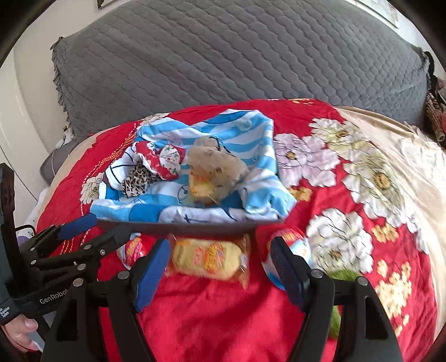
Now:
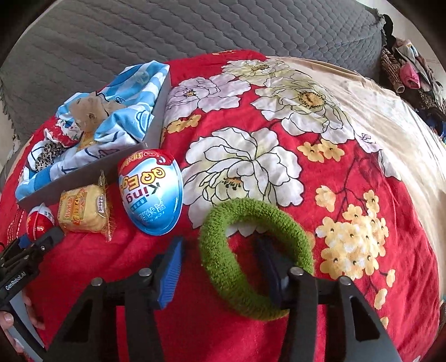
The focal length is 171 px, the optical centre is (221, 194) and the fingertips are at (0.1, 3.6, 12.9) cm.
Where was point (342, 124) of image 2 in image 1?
[400, 208]
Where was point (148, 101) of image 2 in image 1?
[273, 169]
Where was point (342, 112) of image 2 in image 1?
[401, 196]
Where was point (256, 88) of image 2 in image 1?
[343, 162]
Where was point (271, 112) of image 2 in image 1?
[357, 194]
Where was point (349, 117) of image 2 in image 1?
[404, 196]
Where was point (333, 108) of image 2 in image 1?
[396, 191]
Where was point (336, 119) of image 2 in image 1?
[397, 204]
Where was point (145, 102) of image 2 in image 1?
[271, 170]
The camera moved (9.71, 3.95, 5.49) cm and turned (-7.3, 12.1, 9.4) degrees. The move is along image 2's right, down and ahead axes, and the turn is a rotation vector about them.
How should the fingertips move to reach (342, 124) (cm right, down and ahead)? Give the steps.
Same point in image 1: (400, 208)
Lens distortion: too large to triangulate
Estimated depth ≈ 15.4 cm
Right of the camera ≈ 14.4 cm
Down from the camera ≈ -8.4 cm
Offset = (right, down, depth) − fingertips = (14.4, -8.4, 15.4) − (0.1, 3.6, 12.9) = (14.3, -12.0, 2.5) cm
If I closed now, would that point be between the fingertips? no
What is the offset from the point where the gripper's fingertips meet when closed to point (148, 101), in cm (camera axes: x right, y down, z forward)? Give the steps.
Same point in image 1: (273, 169)
Lens distortion: too large to triangulate
Estimated depth ≈ 16.1 cm
Right of the camera ≈ -8.3 cm
Down from the camera ≈ -10.5 cm
Offset = (right, down, depth) − fingertips = (-8.3, -10.5, 16.1) − (0.1, 3.6, 12.9) = (-8.4, -14.1, 3.2) cm
If I closed now, would that point be between the fingertips? no
